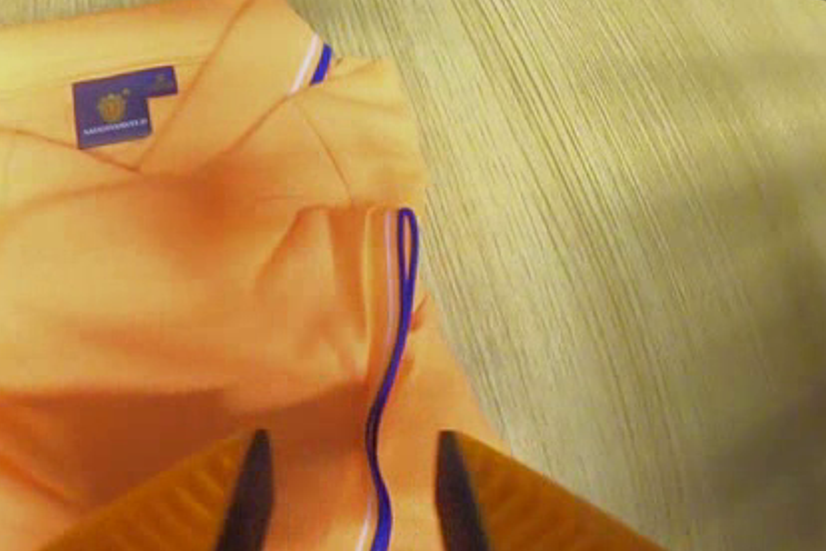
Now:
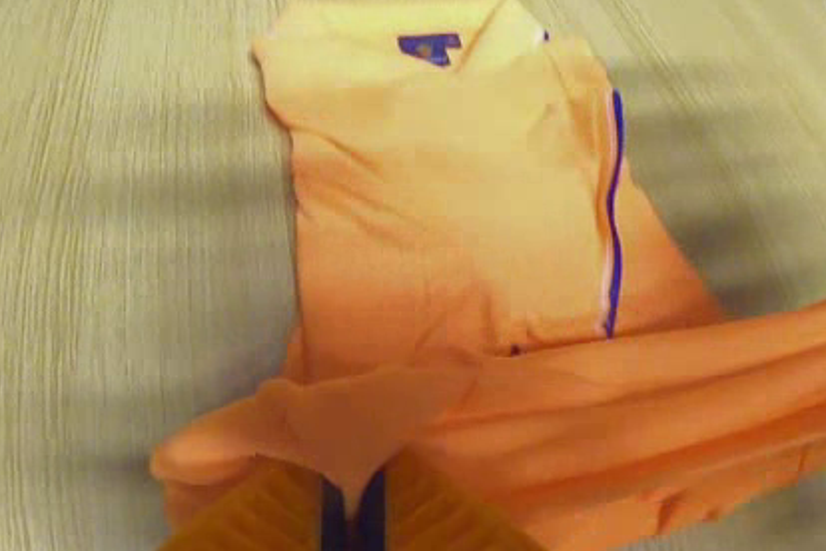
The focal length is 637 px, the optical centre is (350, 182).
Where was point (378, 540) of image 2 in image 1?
on the gripper
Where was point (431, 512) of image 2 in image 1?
on the gripper
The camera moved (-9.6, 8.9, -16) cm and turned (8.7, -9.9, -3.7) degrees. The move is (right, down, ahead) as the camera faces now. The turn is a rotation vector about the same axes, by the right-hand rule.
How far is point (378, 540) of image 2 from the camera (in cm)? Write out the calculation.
Same point in image 1: it moves with the camera, so can't triangulate
Depth by eye ≈ 10.2 cm
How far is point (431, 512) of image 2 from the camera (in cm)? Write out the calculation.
Same point in image 1: it moves with the camera, so can't triangulate
Depth by eye ≈ 11.2 cm
